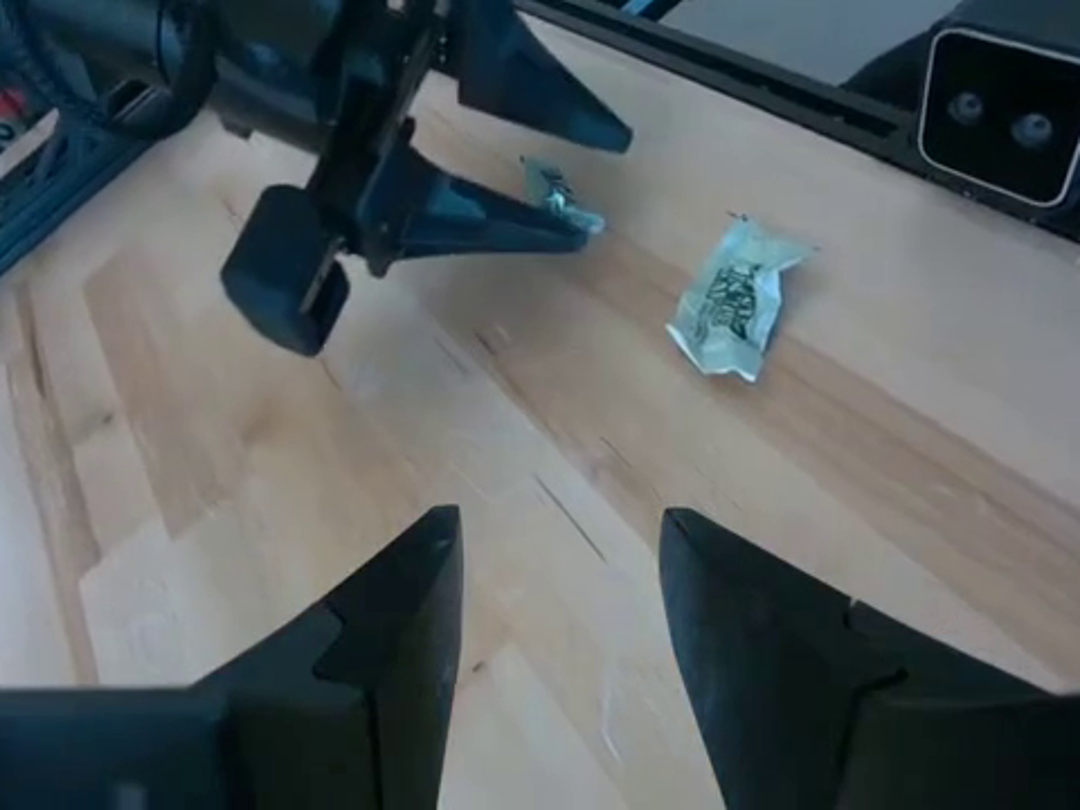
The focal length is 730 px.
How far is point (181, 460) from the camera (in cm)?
30.1
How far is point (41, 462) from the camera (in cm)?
34.1
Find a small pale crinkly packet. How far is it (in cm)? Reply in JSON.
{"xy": [727, 311], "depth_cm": 22.2}
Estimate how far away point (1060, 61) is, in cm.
16.4
